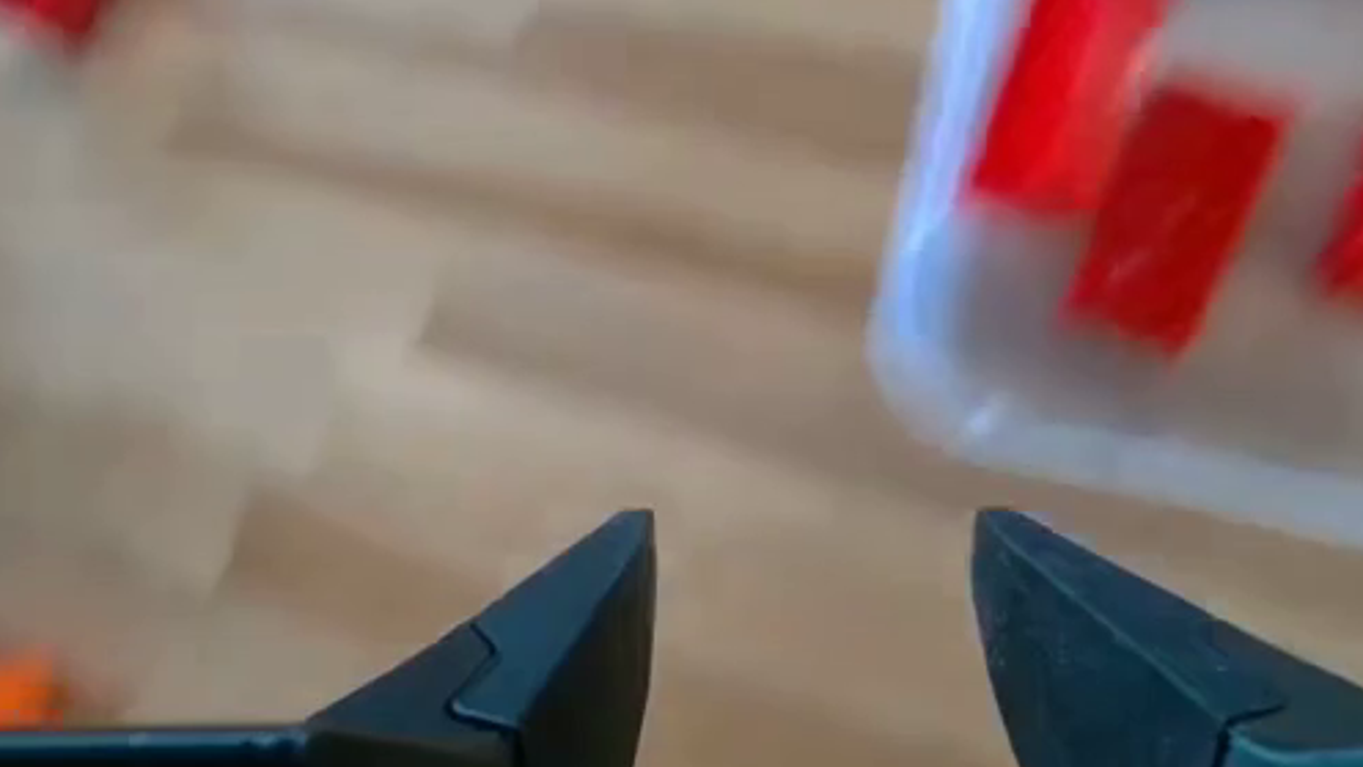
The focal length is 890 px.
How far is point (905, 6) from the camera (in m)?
0.257
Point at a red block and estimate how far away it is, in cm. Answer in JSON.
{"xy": [1202, 144], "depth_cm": 21.2}
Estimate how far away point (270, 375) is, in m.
0.287
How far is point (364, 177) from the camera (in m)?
0.285
